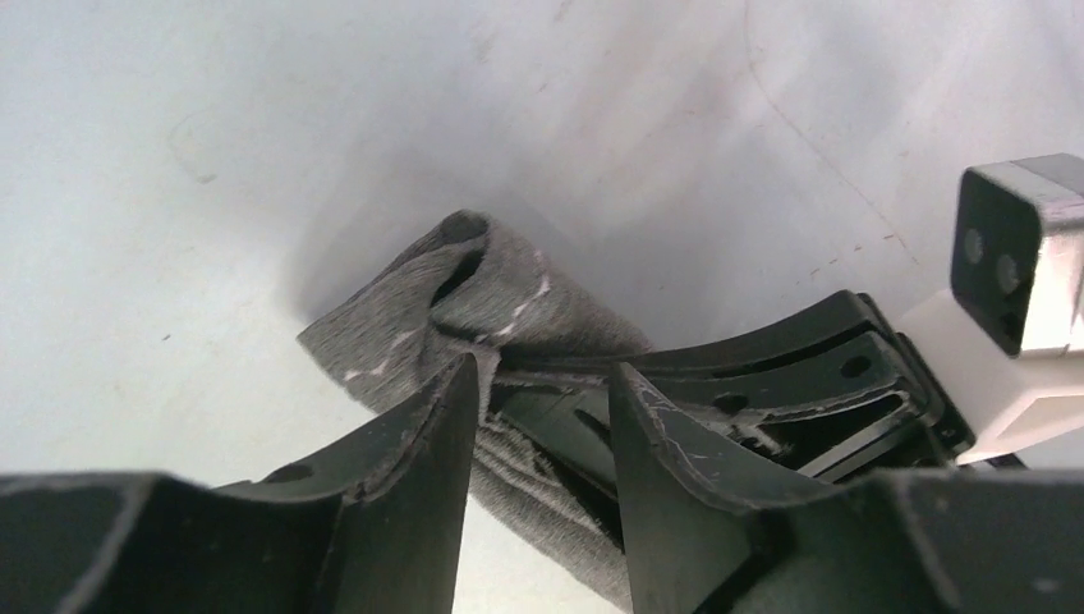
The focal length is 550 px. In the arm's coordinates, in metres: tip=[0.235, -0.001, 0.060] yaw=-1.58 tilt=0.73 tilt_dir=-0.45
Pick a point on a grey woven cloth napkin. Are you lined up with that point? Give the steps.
Grey woven cloth napkin: pixel (472, 294)
Where the gripper would land if lowered straight down: (487, 327)
Gap right in the image ≈ -0.012 m
Gap up in the image ≈ 0.019 m
Image right, in the arm's axes = (cos(yaw), sin(yaw)) = (cos(-1.58), sin(-1.58)) = (-0.009, -1.000)
Image up, in the arm's axes = (-sin(yaw), cos(yaw)) = (1.000, -0.009)
Move = gap right · image right + gap up · image up = -0.012 · (-0.009, -1.000) + 0.019 · (1.000, -0.009) = (0.019, 0.012) m
Goal = tip + move = (0.235, -0.001) + (0.019, 0.012) = (0.254, 0.011) m
Length of the move = √(0.019² + 0.012²) = 0.022 m
Lined up (within 0.02 m)? 0.022 ≥ 0.02, so no
